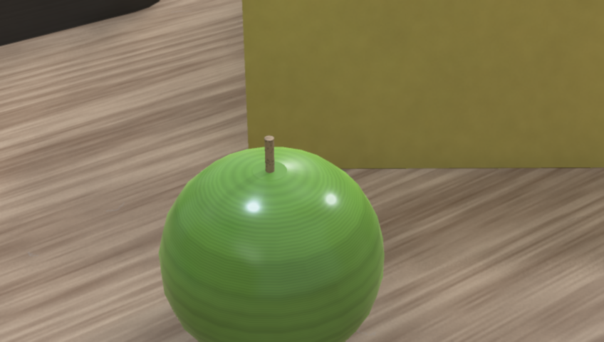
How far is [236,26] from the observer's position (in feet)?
1.455

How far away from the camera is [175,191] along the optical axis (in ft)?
1.045

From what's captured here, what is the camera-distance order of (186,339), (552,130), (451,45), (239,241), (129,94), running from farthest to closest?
(129,94)
(552,130)
(451,45)
(186,339)
(239,241)

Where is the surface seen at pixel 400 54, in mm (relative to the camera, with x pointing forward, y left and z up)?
(302, -36, 42)

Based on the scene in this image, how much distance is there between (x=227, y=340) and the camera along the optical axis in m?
0.219

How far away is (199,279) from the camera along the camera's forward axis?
0.215m

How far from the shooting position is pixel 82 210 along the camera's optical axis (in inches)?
12.15

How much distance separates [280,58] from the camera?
0.303 meters

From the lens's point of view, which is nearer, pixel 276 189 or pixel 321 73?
pixel 276 189

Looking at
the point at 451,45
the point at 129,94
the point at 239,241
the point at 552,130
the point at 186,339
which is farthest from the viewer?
the point at 129,94

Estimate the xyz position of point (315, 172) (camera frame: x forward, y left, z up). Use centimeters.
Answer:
(22.7, -0.4, 0.0)

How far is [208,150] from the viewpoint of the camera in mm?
342

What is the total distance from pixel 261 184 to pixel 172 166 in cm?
12.0

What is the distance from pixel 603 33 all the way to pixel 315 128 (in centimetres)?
10.9

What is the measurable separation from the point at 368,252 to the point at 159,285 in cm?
8.4

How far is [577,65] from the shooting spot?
305 millimetres

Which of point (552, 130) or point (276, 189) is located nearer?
point (276, 189)

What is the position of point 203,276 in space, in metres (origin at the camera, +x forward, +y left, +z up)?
(0.214, 0.025, -0.027)

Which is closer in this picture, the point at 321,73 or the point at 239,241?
the point at 239,241

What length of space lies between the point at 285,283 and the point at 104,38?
260 millimetres

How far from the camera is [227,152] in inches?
13.44

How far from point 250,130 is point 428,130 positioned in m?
0.068

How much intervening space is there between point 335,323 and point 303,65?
0.381 feet
